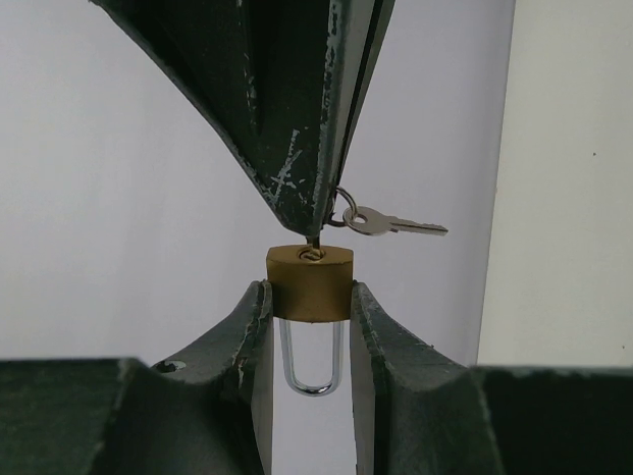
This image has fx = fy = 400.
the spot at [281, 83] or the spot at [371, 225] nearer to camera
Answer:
spot at [281, 83]
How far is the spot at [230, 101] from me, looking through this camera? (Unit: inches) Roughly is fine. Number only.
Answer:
4
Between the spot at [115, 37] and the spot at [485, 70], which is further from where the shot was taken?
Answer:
spot at [485, 70]
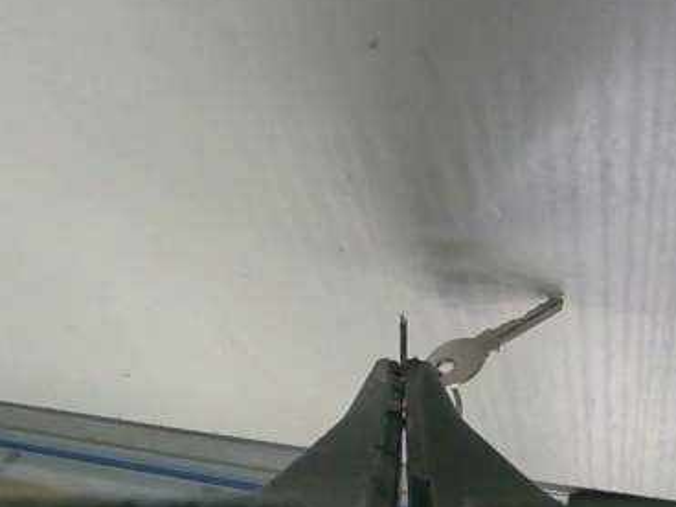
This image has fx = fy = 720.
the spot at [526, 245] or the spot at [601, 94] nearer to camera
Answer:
spot at [601, 94]
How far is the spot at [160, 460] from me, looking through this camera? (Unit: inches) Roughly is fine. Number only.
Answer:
13
